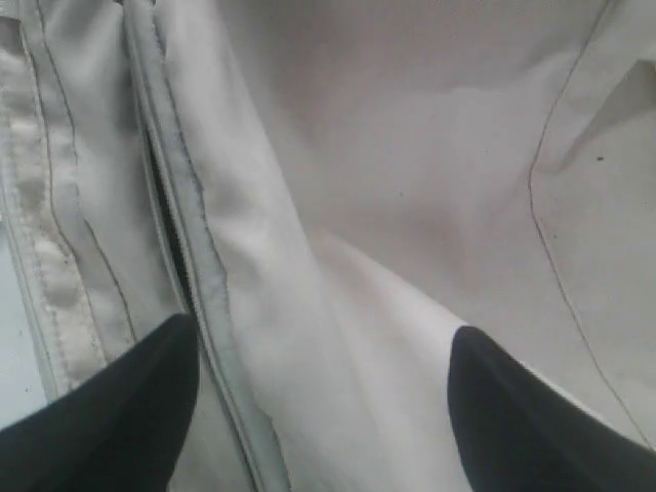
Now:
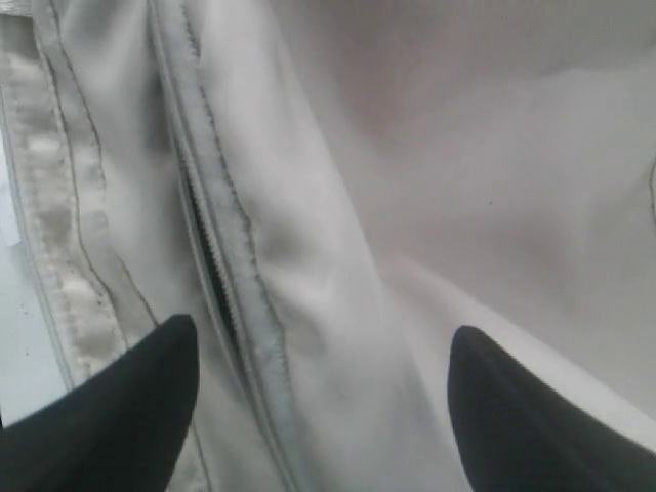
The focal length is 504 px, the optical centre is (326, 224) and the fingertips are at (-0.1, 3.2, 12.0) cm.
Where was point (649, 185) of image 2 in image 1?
[528, 185]
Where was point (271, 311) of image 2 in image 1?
[217, 257]
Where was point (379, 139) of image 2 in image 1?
[309, 137]
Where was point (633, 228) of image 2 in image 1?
[517, 221]
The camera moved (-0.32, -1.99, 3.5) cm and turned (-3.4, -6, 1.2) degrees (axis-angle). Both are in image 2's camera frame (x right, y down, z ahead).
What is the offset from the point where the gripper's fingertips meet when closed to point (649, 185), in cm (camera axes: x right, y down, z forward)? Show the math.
In image 1: (528, 185)
Lens distortion: small
With the camera's turn undone = (528, 185) rotated by (3.4, 6, -1.2) degrees = (593, 147)
Disparity in x = 593 − 649 = -56 px
Pixels from centre = 593 − 326 = 267 px
Depth = (focal length × move right − pixels from centre × move ahead) ÷ disparity = (504 × (-0.32) − 267 × 3.5) ÷ (-56) = (-161.28 − 934.5) ÷ (-56) = -1095.78 ÷ (-56) = 19.6 cm
Right of the camera ≈ 12.4 cm
Down from the camera ≈ -1.5 cm
From the fingertips = (right, down, depth) − fingertips = (12.4, -1.5, 19.6) − (-0.1, 3.2, 12.0) = (12.5, -4.7, 7.6) cm
Between the fingers? no
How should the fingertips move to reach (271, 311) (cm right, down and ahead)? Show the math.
In image 1: (217, 257)
Lens distortion: small
With the camera's turn undone = (217, 257) rotated by (3.4, 6, -1.2) degrees = (272, 228)
Disparity in y = 228 − 311 = -83 px
Pixels from centre = 228 − 224 = 4 px
Depth = (focal length × move down − pixels from centre × move ahead) ÷ disparity = (504 × (-1.99) − 4 × 3.5) ÷ (-83) = (-1002.96 − 14) ÷ (-83) = -1016.96 ÷ (-83) = 12.3 cm
Right of the camera = (x − centre x) × depth ÷ focal length = (271 − 326) × 12.3 ÷ 504 = -1.3 cm
Down from the camera = (y − centre y) × depth ÷ focal length = (311 − 224) × 12.3 ÷ 504 = 2.1 cm
From the fingertips = (right, down, depth) − fingertips = (-1.3, 2.1, 12.3) − (-0.1, 3.2, 12.0) = (-1.2, -1.1, 0.3) cm
Between the fingers? maybe
